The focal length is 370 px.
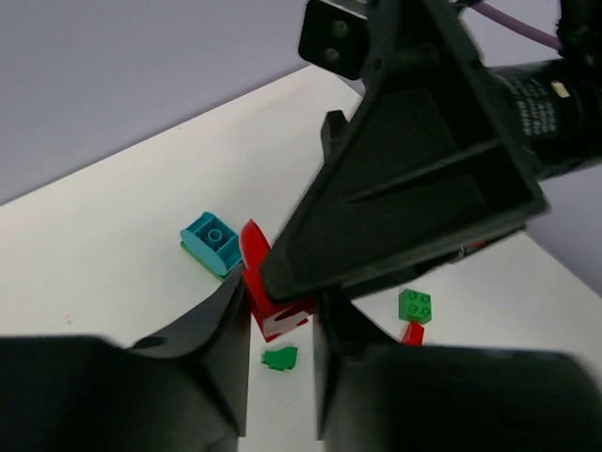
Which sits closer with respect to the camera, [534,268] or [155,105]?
[155,105]

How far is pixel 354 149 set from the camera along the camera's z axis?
0.12m

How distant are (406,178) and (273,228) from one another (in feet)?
1.11

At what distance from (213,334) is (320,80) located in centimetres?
59.8

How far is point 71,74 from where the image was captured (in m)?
0.33

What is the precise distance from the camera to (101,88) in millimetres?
360

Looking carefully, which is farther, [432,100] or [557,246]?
[557,246]

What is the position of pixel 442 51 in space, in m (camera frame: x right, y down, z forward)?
(0.044, -0.055, 0.113)

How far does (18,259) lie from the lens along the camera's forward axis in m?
0.35

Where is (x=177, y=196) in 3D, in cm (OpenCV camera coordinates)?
(-14.3, -3.7, 42.9)

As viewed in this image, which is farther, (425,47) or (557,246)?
(557,246)

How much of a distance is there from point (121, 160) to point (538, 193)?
440mm

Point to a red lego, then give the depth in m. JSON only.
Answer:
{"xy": [275, 303], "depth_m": 0.104}

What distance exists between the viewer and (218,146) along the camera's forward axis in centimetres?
48.4

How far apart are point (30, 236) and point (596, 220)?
0.71 meters

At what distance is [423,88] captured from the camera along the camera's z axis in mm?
121

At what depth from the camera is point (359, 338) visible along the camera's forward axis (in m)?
0.08

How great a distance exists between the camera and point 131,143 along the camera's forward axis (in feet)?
1.47
